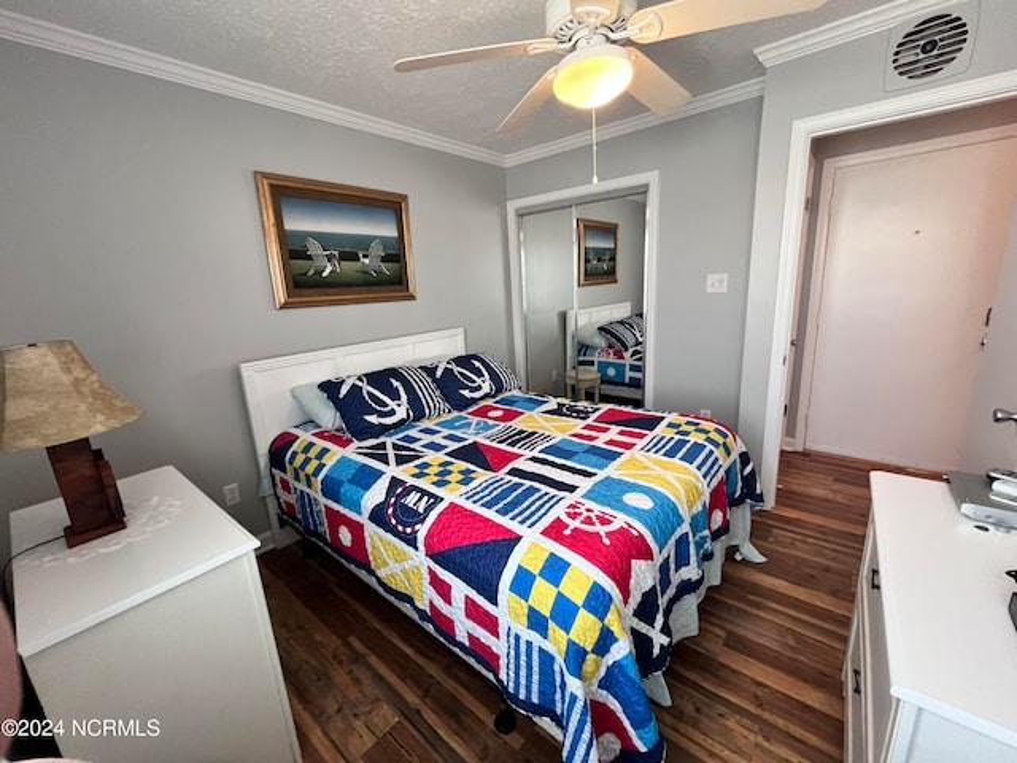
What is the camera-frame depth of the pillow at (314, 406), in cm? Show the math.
Opposite edges: (300, 384), (334, 430)
True size across the line of sight ~ 30.4 cm
Size in the image = sqrt((334 - 300)**2 + (430 - 384)**2) = 57 px
Focal length ~ 420 px
Distance from the camera = focal length * true size / size in the image = 420 * 30.4 / 57 = 224.0 cm
